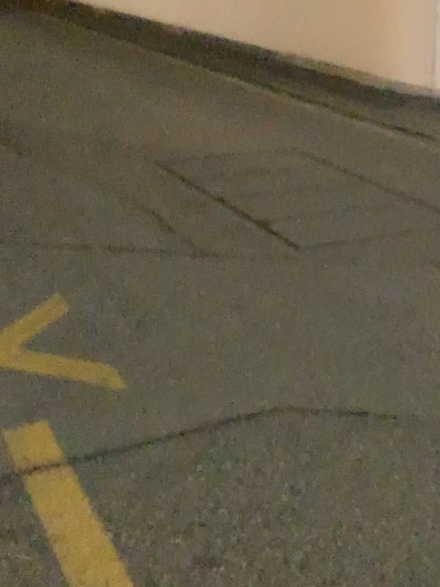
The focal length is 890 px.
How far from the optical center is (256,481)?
2742 mm

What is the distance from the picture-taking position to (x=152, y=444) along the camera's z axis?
296 centimetres

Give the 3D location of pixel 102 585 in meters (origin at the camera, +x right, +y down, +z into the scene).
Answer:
(-0.29, 0.74, 2.30)

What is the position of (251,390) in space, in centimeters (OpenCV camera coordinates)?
(12, 36, 329)

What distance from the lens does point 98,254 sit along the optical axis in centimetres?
466

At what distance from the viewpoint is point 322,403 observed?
3195 mm

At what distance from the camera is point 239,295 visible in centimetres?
414

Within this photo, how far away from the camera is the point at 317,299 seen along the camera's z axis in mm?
4091

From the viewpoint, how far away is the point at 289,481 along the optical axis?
2.74m

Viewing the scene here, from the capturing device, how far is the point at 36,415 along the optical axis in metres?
3.12

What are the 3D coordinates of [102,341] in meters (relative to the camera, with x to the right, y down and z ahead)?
(-0.47, 0.19, 3.66)

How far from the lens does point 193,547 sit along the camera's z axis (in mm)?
2440
